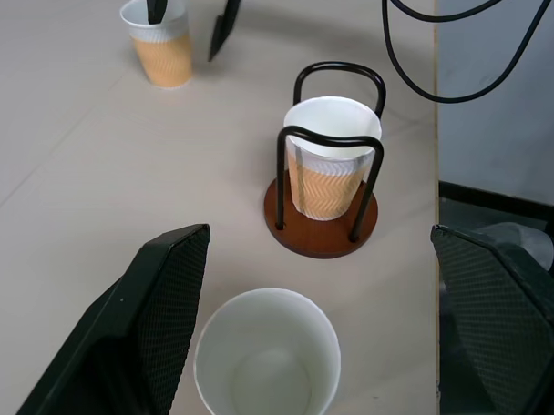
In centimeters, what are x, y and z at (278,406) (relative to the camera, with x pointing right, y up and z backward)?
(0.1, -13.5, -24.1)

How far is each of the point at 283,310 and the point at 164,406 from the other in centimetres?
14.6

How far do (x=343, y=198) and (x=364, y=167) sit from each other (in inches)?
1.52

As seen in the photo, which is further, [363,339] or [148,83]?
[148,83]

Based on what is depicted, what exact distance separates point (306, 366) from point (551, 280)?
0.695 ft

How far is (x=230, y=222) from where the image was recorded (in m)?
0.331

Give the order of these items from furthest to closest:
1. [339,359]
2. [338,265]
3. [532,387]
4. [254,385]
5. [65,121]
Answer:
[65,121] > [338,265] > [254,385] > [339,359] > [532,387]

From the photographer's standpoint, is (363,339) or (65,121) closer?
(363,339)

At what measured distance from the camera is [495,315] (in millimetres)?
73

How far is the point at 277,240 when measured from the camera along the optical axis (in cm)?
32.0

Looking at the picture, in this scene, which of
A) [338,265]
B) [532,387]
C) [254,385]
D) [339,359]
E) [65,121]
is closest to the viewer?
[532,387]

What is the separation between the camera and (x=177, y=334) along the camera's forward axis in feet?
0.254

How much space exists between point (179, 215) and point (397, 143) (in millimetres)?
240

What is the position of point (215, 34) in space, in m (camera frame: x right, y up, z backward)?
(-0.064, 0.180, -0.372)

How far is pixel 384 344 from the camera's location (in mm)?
267

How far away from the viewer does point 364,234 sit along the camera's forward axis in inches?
12.35

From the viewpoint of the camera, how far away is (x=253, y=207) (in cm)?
34.1

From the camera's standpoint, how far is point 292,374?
0.252 metres

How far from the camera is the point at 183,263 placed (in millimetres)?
82

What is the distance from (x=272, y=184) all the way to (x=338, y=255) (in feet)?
0.313

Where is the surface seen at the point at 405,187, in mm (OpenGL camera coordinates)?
(127, 20, -354)

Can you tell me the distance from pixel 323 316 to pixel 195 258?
120 millimetres

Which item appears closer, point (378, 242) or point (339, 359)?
point (339, 359)
